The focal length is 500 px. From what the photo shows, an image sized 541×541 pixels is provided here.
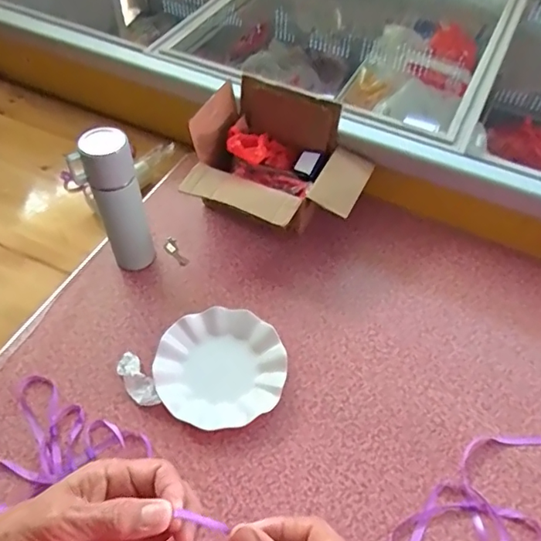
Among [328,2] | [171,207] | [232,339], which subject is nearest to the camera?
[232,339]

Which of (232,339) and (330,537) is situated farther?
(232,339)

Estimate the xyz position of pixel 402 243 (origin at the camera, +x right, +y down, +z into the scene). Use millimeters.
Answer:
(230, -47, 872)

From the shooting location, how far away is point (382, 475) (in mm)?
643

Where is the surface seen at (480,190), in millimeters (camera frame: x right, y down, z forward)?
(358, -136, 852)

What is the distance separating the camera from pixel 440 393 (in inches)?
28.06

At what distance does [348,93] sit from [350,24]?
1032 millimetres

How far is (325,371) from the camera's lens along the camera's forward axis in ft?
2.392

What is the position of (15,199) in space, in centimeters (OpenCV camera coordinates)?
(-51.9, -14.6, 101.8)

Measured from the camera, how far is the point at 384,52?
117.6 cm

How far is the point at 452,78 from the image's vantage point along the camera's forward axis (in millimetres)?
1108

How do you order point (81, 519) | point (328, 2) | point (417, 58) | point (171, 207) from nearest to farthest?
point (81, 519) → point (171, 207) → point (417, 58) → point (328, 2)

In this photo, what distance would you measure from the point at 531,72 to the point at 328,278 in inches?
57.27

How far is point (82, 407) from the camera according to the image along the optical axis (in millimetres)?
685

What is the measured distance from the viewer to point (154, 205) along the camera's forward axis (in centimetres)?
91.0

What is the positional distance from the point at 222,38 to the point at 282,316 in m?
1.033

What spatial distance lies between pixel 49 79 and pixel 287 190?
2.249 ft

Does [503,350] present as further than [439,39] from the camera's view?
No

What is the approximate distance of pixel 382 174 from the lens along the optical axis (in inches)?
34.44

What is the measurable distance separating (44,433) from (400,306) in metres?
0.550

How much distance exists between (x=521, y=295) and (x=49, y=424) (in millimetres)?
739

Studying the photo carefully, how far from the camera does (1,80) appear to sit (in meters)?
1.164

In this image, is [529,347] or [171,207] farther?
[171,207]
